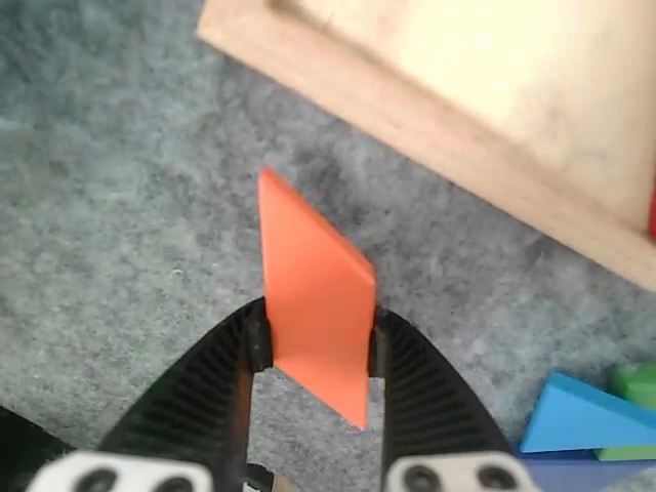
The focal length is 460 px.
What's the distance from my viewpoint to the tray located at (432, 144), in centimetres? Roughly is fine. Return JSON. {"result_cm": 10}
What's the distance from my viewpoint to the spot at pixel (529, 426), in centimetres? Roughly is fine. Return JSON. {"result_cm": 15}
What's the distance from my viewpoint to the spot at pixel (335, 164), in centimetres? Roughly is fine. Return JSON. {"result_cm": 11}
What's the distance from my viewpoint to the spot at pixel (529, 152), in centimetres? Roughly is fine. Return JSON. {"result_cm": 10}
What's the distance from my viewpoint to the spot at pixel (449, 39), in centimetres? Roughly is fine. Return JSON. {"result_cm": 9}
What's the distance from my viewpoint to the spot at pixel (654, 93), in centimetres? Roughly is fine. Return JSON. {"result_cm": 10}
